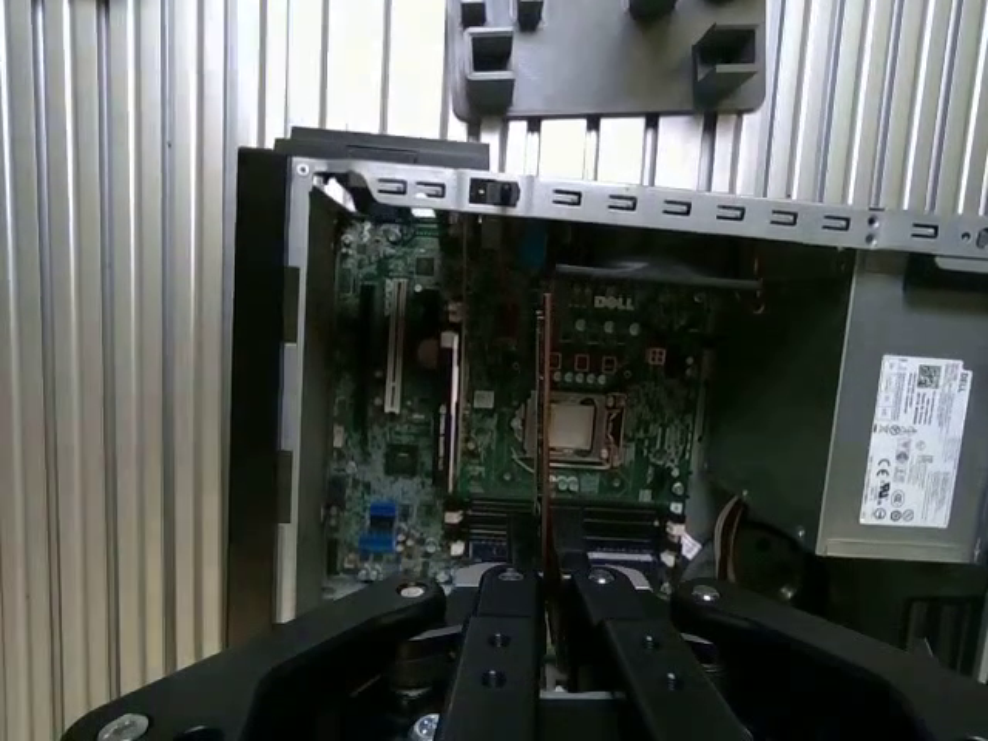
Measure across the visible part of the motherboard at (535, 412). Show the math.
Physical size: about 24.5 cm
Edges: (334, 404), (696, 419)
Size in pixels = sqrt((696 - 334)^2 + (419 - 404)^2) = 362 px
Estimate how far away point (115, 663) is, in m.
0.434
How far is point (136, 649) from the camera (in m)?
0.432
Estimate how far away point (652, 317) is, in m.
0.407
